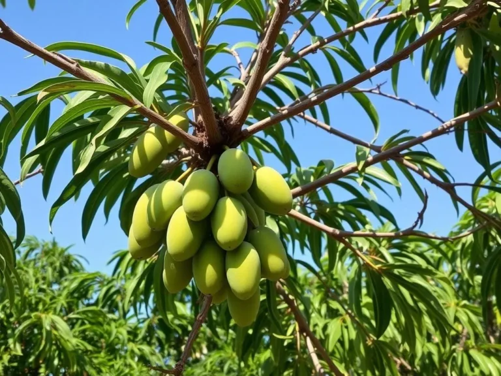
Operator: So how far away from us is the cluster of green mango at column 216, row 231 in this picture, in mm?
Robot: about 1310 millimetres
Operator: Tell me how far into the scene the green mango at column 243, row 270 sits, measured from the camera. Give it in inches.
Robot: about 50.7 inches
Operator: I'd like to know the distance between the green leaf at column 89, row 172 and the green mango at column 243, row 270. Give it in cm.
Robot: about 45.3 centimetres
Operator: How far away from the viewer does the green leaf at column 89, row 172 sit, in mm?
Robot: about 1583 millimetres
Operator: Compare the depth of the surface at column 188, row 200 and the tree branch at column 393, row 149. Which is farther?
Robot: the tree branch at column 393, row 149
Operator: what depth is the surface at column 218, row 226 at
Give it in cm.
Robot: about 130.6 centimetres
